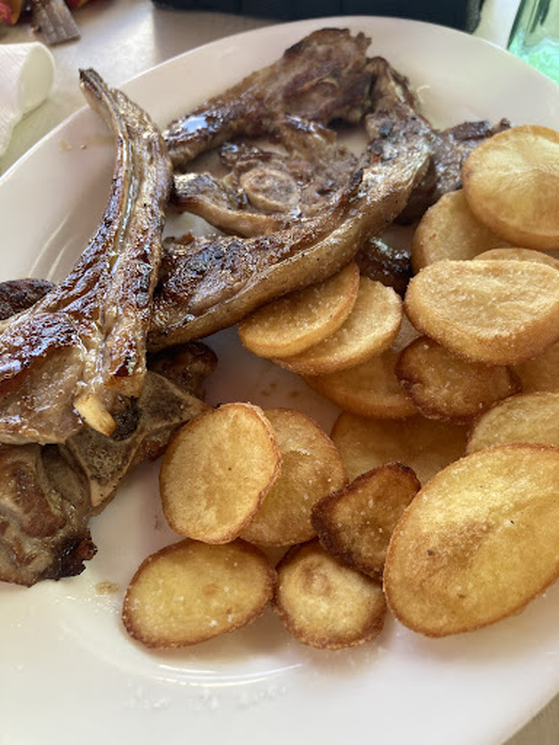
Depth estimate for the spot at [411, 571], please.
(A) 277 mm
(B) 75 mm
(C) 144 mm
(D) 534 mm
A

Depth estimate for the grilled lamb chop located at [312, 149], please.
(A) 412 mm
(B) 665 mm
A

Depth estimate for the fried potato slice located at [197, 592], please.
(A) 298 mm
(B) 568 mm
A

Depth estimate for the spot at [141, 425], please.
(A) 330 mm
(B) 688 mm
A

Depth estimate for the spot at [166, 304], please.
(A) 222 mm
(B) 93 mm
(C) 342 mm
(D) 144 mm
C

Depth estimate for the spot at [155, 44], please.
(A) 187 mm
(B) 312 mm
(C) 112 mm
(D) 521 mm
D

